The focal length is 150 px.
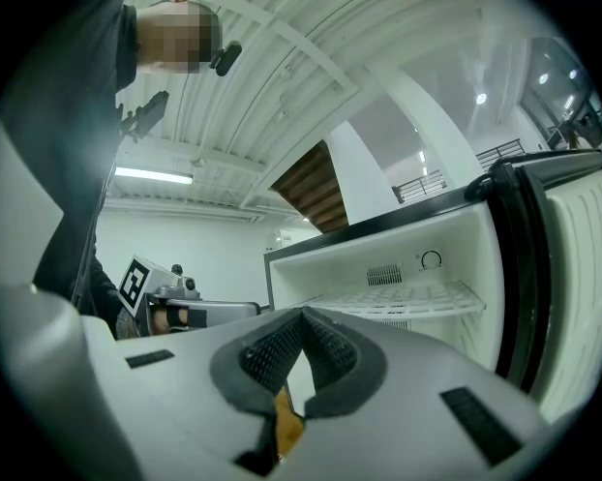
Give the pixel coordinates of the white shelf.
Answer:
[401, 300]

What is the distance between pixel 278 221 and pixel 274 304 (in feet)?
13.467

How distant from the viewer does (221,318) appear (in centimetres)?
14.4

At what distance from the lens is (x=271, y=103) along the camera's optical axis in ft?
4.154

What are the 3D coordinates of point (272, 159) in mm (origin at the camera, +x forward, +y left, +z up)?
(2029, 432, 1230)

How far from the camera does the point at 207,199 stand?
9.335ft

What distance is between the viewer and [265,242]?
386.6cm

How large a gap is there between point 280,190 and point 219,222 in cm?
165.8

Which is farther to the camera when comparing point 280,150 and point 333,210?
point 333,210

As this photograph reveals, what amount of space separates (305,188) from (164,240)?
9.776 ft

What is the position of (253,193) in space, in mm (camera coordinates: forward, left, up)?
(2605, 899, 889)

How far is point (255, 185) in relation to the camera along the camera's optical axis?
2441 millimetres

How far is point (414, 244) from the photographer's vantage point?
30.2 centimetres

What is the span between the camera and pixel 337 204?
2686mm

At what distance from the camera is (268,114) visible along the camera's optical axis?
1.409 m

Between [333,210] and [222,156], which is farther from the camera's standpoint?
[333,210]

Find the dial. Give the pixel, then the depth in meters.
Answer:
(432, 259), 0.274 meters

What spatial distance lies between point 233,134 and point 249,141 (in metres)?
0.247
